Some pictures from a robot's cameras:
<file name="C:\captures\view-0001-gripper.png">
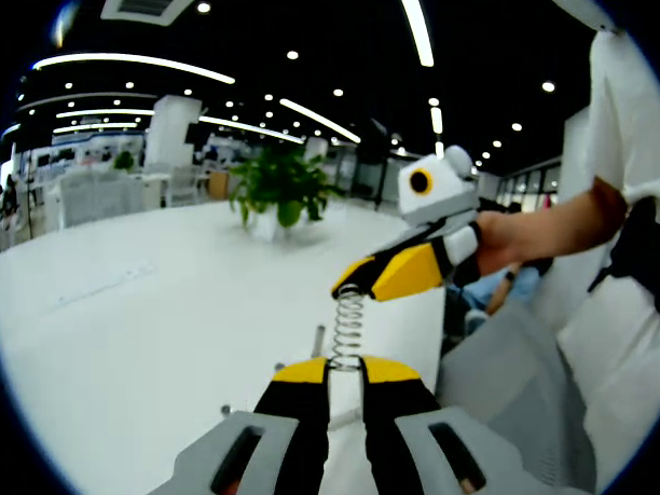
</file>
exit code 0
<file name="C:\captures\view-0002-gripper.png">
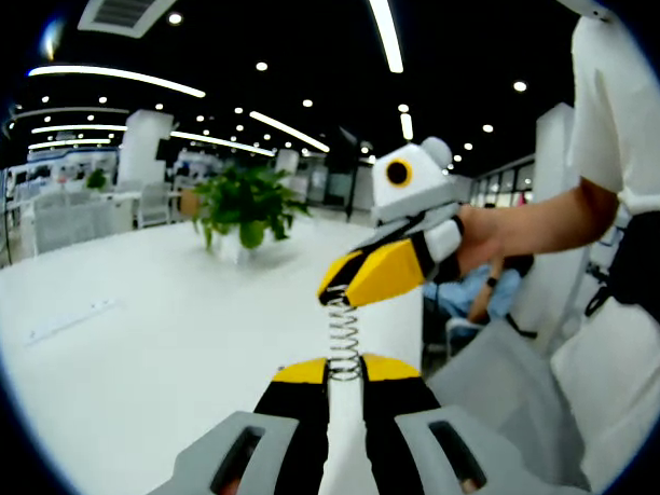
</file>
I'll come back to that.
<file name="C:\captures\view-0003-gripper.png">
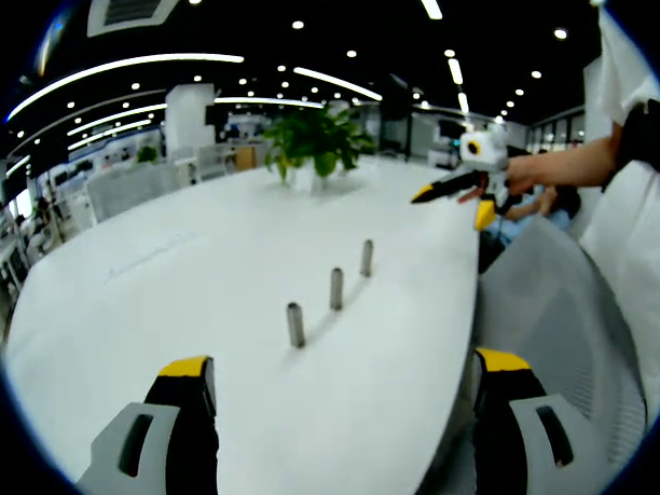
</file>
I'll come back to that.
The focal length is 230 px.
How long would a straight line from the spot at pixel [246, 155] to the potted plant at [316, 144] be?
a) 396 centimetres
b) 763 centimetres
a
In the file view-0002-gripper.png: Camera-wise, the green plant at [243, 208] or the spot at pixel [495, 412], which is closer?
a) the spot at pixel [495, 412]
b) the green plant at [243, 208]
a
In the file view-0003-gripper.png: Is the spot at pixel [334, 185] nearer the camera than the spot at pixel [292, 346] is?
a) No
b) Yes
a
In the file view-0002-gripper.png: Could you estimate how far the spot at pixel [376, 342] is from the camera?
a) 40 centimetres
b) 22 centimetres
a
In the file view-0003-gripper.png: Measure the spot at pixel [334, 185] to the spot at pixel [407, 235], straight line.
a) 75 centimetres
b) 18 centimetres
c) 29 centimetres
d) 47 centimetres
d
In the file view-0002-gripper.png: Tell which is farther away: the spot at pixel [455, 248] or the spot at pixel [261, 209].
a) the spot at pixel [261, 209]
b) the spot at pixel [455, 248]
a
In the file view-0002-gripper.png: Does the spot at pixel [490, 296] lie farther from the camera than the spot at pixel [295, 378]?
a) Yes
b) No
a
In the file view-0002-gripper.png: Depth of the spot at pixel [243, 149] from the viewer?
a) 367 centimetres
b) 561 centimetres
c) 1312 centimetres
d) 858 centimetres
b
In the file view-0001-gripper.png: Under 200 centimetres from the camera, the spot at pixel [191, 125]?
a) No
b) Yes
a
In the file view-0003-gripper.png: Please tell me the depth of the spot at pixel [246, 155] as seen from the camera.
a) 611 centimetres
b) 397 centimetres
b
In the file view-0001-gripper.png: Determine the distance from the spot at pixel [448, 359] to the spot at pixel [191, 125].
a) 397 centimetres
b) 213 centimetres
a
